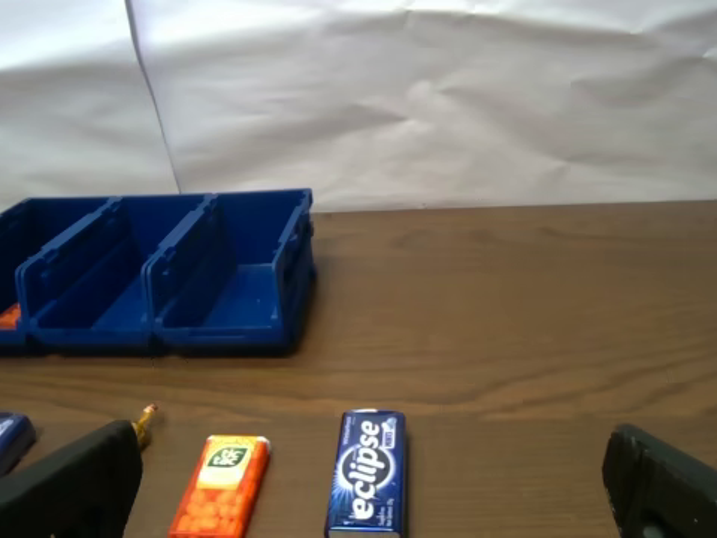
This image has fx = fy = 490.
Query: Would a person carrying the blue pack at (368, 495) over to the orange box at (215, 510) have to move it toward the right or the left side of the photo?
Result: left
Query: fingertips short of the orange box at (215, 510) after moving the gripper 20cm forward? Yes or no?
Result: No
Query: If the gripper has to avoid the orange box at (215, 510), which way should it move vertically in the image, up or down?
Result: up
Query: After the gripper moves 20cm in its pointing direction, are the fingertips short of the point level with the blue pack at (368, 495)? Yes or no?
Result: No
